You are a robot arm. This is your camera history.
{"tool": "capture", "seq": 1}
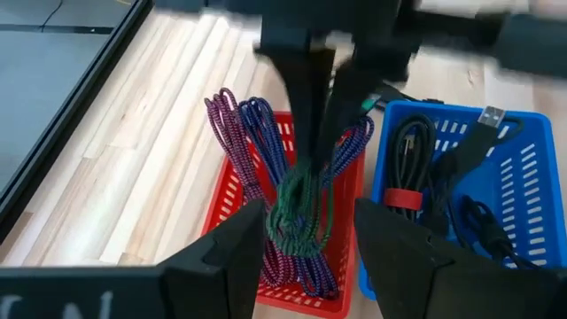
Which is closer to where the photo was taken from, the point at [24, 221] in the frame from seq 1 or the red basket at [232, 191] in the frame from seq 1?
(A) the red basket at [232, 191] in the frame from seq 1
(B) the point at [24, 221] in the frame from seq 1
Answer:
A
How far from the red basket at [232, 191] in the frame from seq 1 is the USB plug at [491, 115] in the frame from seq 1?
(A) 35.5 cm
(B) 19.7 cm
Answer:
B
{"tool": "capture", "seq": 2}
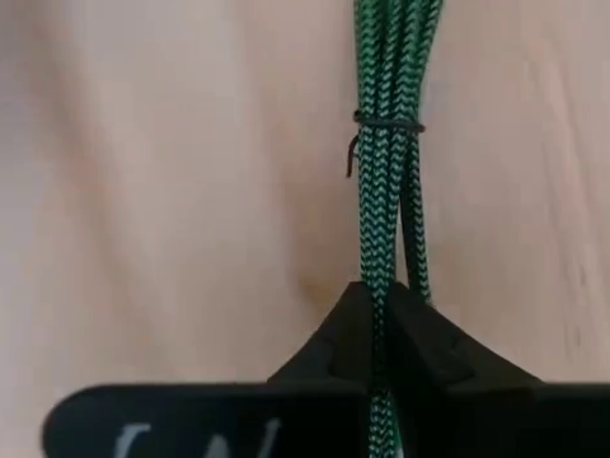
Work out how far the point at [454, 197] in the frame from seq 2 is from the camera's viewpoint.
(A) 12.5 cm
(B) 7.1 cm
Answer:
A
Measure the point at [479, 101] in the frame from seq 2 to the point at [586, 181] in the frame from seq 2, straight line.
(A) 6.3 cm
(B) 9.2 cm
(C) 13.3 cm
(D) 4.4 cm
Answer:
D
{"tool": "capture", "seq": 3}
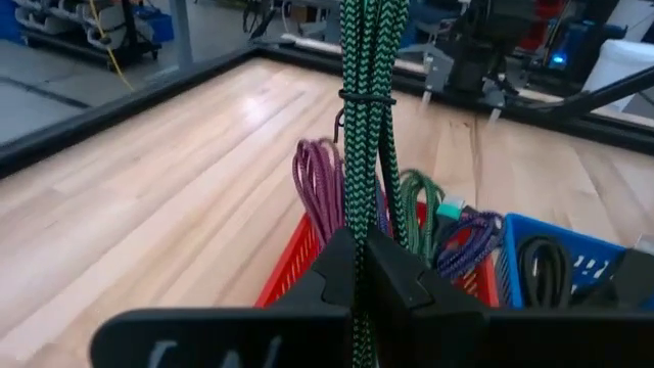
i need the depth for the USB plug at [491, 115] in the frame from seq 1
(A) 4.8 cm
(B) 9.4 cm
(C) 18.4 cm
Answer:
C
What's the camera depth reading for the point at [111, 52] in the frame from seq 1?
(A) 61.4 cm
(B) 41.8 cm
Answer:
B
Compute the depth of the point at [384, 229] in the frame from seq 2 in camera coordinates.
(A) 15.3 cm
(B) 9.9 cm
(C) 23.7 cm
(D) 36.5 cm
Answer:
B
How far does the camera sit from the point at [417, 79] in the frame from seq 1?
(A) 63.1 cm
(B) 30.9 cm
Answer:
B
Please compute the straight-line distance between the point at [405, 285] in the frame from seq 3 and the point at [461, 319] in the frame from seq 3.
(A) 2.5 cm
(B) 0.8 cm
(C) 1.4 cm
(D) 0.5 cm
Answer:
A
